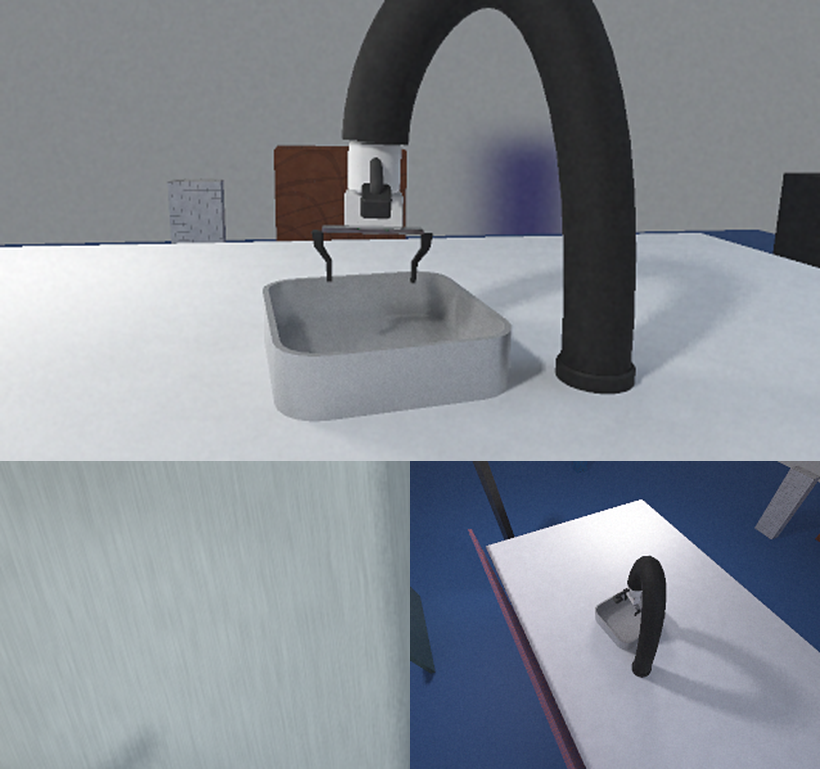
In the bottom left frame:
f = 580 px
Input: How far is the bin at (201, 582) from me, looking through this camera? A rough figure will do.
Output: 21 cm
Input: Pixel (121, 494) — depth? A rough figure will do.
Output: 19 cm
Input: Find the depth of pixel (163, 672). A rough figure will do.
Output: 22 cm
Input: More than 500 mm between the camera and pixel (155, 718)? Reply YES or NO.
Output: NO
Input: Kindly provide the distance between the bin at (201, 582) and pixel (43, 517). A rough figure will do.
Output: 6 cm
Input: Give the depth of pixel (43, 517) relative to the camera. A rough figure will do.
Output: 19 cm
